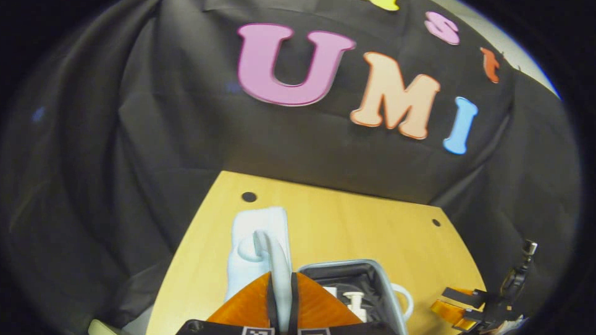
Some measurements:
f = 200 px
For this image, determine the depth of pixel (175, 113). A rough figure will do.
Pixel (175, 113) lies at roughly 558 mm from the camera.
For this image, determine the depth of pixel (383, 163). A rough figure will do.
Pixel (383, 163) lies at roughly 717 mm from the camera.
For this image, determine the depth of pixel (197, 256). A rough figure will do.
Pixel (197, 256) lies at roughly 378 mm from the camera.
For this image, determine the depth of pixel (164, 69). A rough figure will do.
Pixel (164, 69) lies at roughly 453 mm from the camera.
